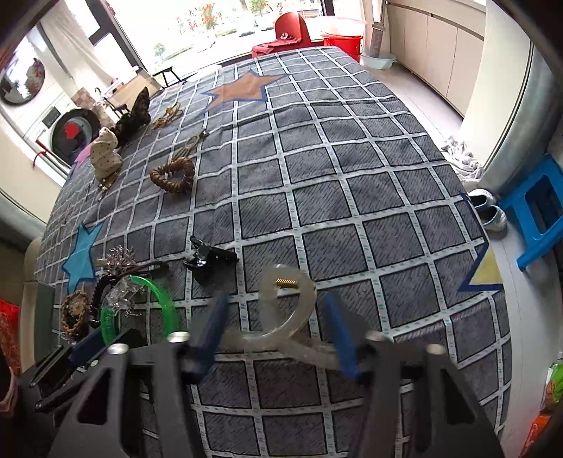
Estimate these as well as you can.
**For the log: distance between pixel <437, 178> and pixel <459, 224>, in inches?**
1.8 in

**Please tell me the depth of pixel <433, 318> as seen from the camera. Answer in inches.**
4.1 in

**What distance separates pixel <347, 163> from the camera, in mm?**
165 mm

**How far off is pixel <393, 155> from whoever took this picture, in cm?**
16.0 cm

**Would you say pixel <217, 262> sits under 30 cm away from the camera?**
yes

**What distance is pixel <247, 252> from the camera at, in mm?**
153 mm

